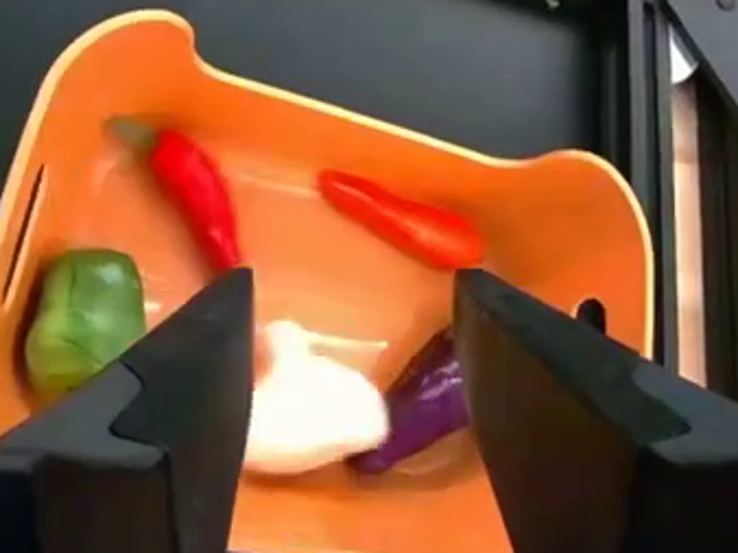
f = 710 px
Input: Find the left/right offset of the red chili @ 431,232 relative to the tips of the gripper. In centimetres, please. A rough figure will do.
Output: right 3
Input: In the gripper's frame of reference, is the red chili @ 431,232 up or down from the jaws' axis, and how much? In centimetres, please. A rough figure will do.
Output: down 3
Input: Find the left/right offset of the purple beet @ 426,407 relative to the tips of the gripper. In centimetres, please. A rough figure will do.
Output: right 2
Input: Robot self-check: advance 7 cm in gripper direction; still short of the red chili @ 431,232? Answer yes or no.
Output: Yes.
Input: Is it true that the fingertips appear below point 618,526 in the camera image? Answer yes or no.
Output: No.
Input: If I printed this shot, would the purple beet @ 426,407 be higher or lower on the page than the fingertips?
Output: Lower.
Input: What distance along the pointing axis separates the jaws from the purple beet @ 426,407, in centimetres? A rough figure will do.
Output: 6
